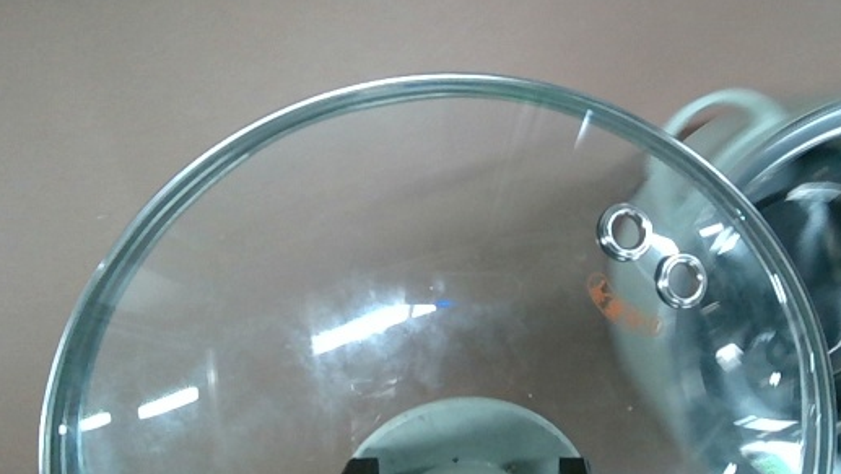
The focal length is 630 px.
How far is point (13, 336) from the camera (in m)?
0.427
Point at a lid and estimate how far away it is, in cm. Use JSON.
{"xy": [657, 320], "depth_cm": 24.4}
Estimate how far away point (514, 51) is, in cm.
41.4
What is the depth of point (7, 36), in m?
0.397
